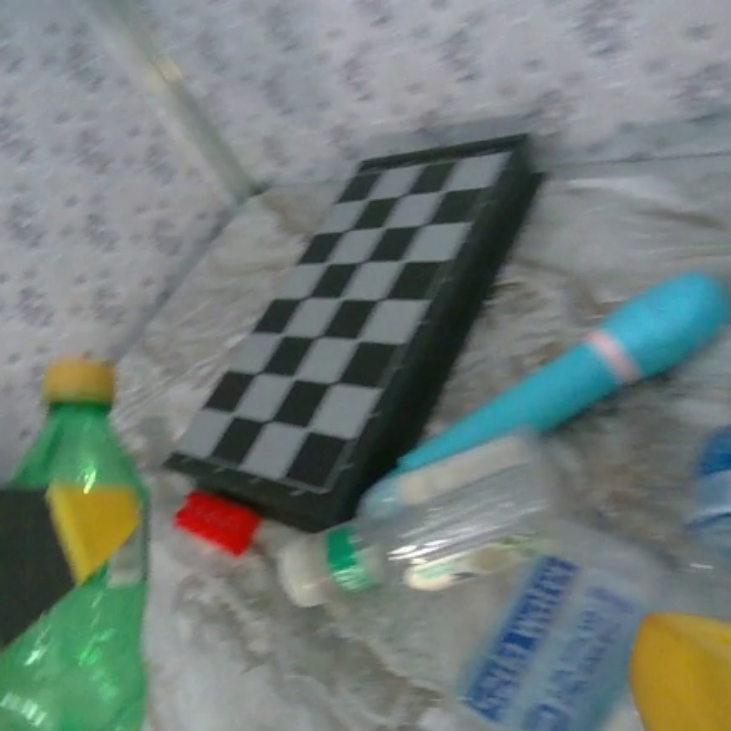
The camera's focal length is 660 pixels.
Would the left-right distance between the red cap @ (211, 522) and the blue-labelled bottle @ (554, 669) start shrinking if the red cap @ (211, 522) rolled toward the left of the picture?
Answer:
No.
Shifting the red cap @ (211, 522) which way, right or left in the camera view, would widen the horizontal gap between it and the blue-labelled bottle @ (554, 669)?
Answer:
Left.
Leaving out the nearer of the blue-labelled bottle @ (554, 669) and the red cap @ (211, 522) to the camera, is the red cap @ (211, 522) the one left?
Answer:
Yes.
